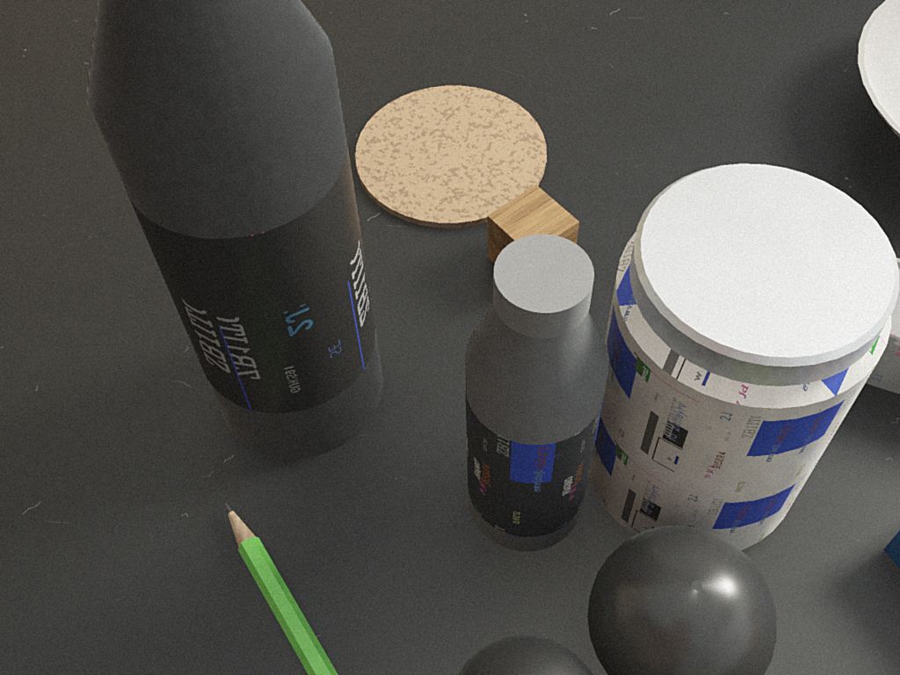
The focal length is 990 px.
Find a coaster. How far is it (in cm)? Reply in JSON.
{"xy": [449, 156], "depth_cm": 53.6}
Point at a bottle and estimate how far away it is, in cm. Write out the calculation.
Location: (533, 395)
Edges: (465, 392), (604, 392)
Size in pixels = 604 - 465 = 139 px
Real size ≈ 4.7 cm
Distance from the camera = focal length · real size / size in pixels = 990 · 4.7 / 139 = 33.5 cm
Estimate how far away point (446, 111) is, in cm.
55.6
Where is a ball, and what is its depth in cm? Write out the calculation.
Location: (681, 607)
Edges: (589, 600), (772, 600)
Size in pixels = 772 - 589 = 183 px
Real size ≈ 6.3 cm
Distance from the camera = focal length · real size / size in pixels = 990 · 6.3 / 183 = 34.1 cm
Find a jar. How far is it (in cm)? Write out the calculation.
Location: (736, 347)
Edges: (607, 332), (866, 379)
Size in pixels = √((866 - 607)² + (379 - 332)²) = 263 px
Real size ≈ 8.4 cm
Distance from the camera = focal length · real size / size in pixels = 990 · 8.4 / 263 = 31.6 cm
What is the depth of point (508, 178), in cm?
52.5
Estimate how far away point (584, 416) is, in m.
0.330
